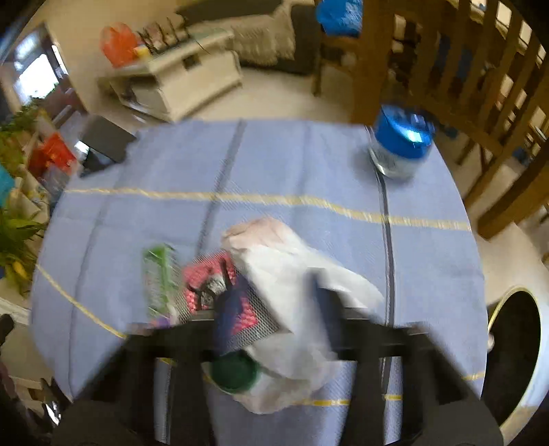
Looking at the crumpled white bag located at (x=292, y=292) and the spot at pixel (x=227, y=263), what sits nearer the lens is the crumpled white bag located at (x=292, y=292).
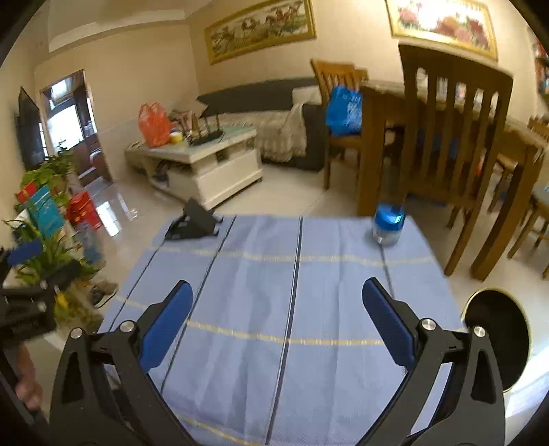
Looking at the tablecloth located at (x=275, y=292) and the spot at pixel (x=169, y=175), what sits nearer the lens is the tablecloth located at (x=275, y=292).
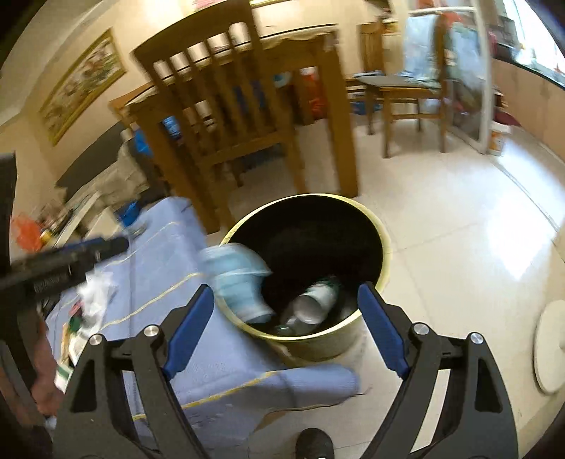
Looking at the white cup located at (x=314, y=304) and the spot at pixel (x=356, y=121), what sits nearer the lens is the white cup located at (x=314, y=304).
